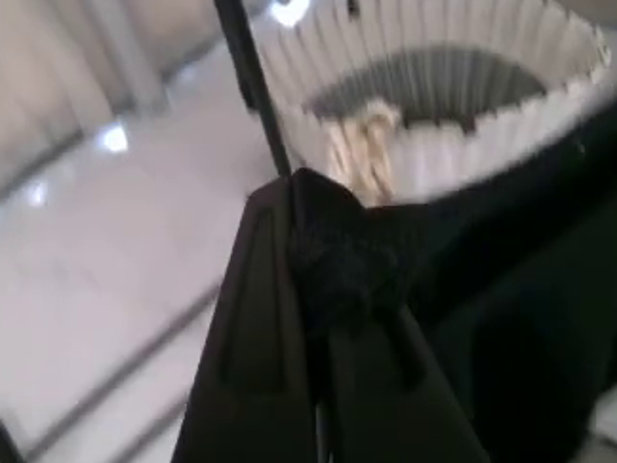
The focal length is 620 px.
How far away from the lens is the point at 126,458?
1129 millimetres

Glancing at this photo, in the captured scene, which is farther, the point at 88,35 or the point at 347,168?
the point at 88,35

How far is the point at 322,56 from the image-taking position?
1094mm

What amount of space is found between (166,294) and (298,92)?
526 millimetres

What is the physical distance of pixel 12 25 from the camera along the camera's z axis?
1344mm

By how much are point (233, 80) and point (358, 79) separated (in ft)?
1.945

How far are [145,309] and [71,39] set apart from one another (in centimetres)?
67.9

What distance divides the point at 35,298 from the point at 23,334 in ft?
0.296

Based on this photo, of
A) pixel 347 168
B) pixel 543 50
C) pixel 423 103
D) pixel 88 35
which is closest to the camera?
pixel 347 168

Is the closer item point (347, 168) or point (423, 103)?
point (347, 168)

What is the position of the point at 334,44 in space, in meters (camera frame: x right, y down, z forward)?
(0.043, -0.328, 1.086)

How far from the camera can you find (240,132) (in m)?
1.561

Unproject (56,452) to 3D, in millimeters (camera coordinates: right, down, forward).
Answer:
(-489, 430, 1151)

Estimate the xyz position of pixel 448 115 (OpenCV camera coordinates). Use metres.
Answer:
(0.275, -0.231, 1.256)

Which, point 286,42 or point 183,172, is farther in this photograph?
point 183,172

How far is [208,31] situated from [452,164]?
1046 mm

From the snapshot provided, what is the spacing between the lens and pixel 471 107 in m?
1.224

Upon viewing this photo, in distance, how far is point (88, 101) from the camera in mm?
1548

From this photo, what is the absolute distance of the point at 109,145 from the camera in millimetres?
1611

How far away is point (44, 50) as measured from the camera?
142.9 centimetres

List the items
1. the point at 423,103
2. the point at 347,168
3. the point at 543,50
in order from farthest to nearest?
the point at 423,103
the point at 543,50
the point at 347,168

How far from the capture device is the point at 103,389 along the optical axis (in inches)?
47.73

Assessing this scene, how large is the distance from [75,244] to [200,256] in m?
0.332
